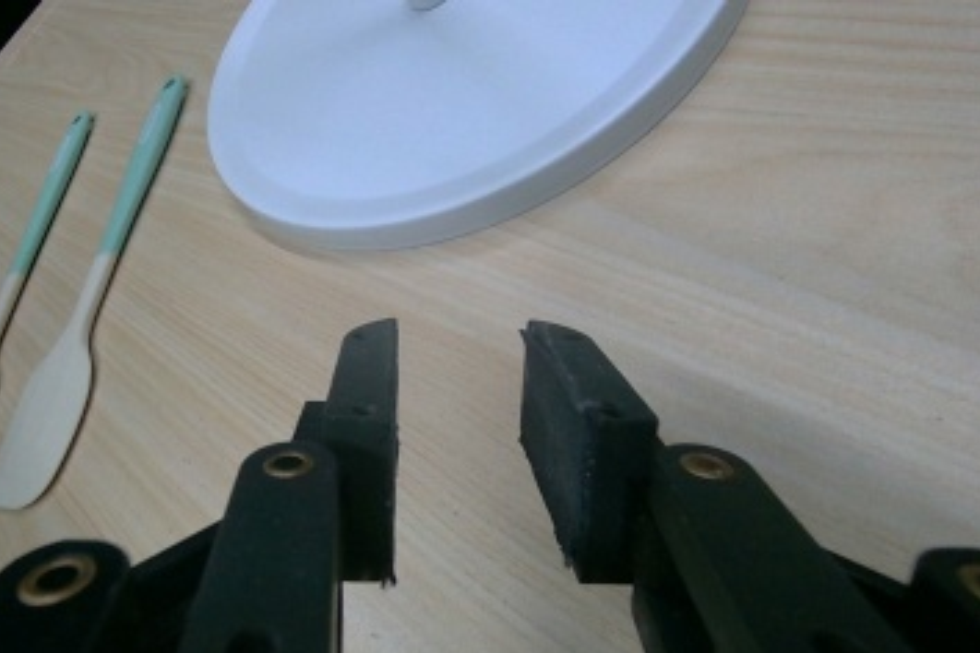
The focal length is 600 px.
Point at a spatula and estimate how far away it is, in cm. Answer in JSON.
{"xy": [40, 435], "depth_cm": 22.8}
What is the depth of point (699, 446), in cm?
7.5
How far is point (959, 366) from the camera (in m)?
0.112
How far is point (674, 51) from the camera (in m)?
0.155
